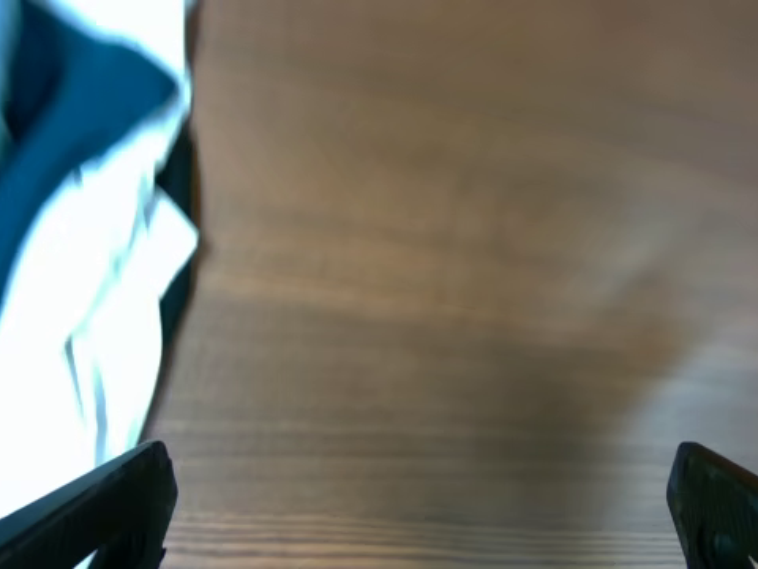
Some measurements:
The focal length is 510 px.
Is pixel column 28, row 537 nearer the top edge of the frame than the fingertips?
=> no
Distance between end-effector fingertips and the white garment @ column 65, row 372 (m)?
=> 0.222
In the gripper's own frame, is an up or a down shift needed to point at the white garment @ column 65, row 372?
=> down
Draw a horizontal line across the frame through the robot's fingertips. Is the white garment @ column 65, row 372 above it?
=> yes
